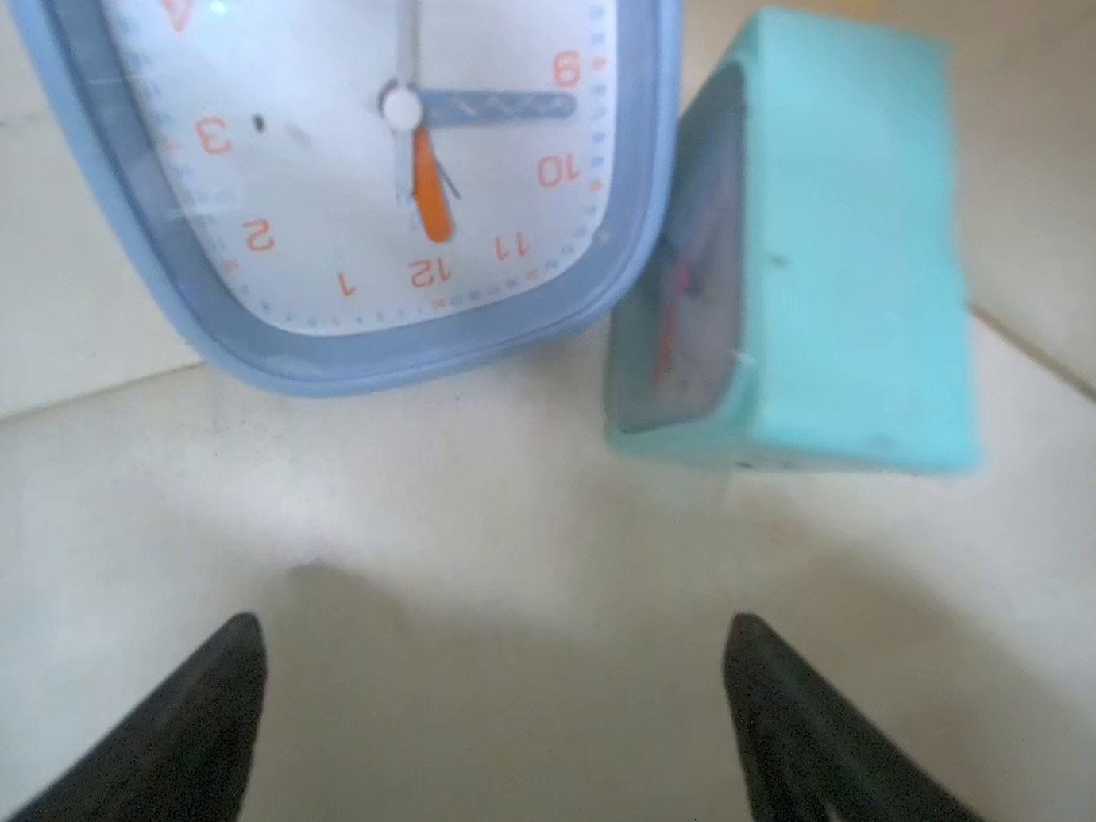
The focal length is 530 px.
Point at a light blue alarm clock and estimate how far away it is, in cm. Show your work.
Pixel: (362, 74)
Edge pixels: (67, 135), (674, 135)
Apparent size = 674 - 67 = 607 px
Real size ≈ 9.3 cm
Distance = focal length × real size / apparent size = 530 × 9.3 / 607 = 8.1 cm
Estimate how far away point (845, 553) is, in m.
0.127
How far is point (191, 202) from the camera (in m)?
0.088
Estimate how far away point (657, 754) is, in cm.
10.9
